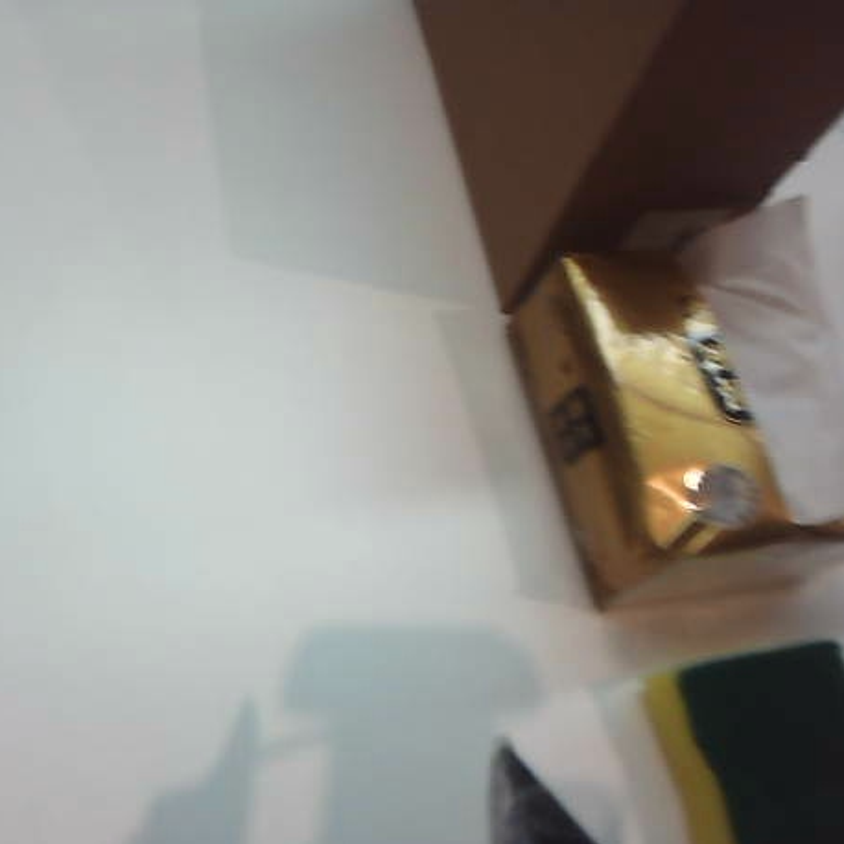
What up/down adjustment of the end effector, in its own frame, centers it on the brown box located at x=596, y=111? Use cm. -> 3.8 centimeters up.
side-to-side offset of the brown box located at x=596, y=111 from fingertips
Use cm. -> 11.1 centimeters to the right.
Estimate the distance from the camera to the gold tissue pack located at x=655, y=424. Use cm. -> 30.5 centimeters.
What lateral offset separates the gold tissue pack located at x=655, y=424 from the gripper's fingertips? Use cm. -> 13.6 centimeters to the right.
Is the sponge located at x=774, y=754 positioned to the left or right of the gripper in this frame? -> Right.
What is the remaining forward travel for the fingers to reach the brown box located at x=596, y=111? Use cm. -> 25.3 centimeters.
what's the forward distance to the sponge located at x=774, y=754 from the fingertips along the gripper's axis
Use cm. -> 13.8 centimeters.
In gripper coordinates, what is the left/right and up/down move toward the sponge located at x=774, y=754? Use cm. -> 17.2 centimeters to the right, then 15.4 centimeters down.
